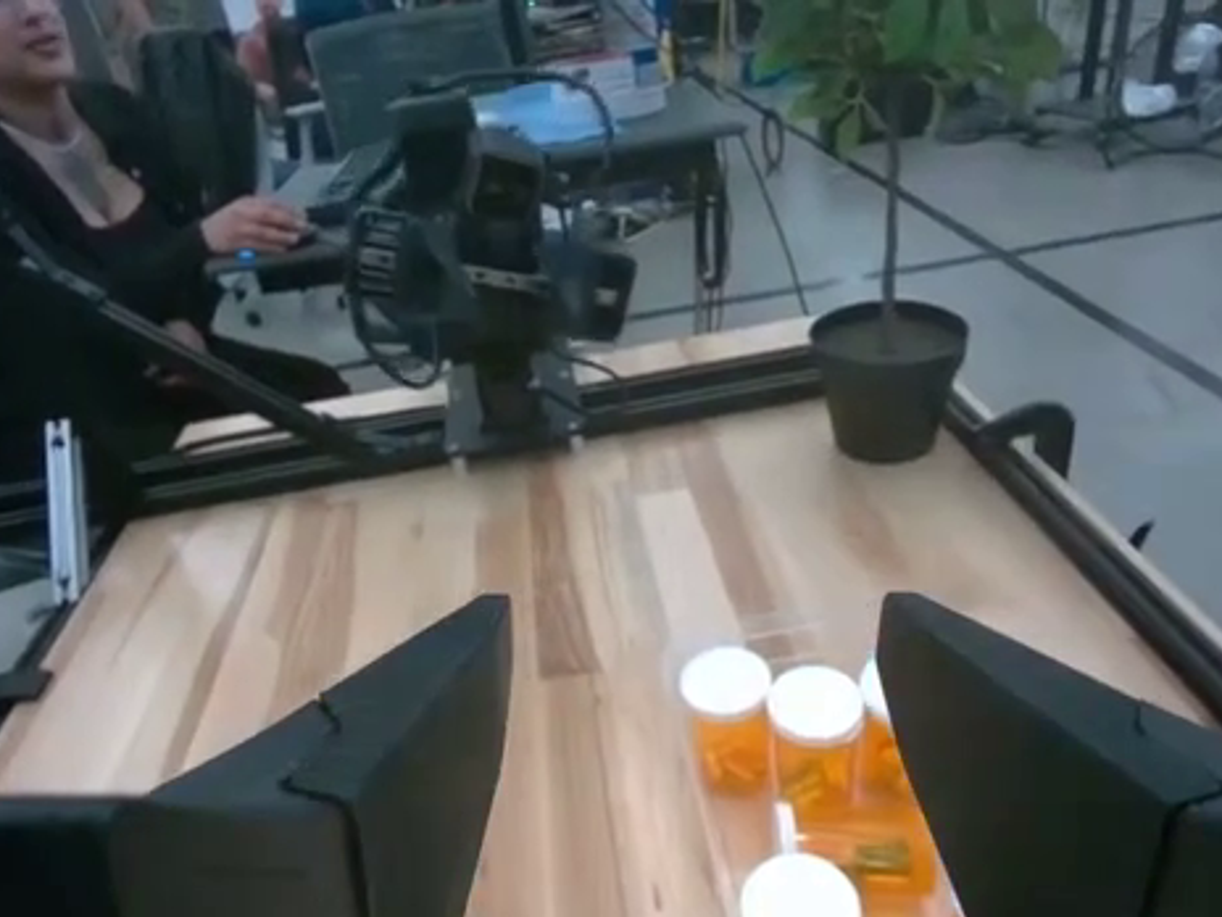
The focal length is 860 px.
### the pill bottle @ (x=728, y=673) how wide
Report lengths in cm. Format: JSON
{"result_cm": 3.6}

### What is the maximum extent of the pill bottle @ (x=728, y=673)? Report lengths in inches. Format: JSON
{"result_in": 3.1}

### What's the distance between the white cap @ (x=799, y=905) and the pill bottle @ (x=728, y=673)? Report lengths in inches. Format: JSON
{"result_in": 4.9}

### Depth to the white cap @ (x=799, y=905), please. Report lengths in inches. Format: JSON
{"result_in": 12.8}

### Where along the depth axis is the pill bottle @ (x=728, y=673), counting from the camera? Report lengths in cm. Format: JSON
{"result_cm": 43.1}

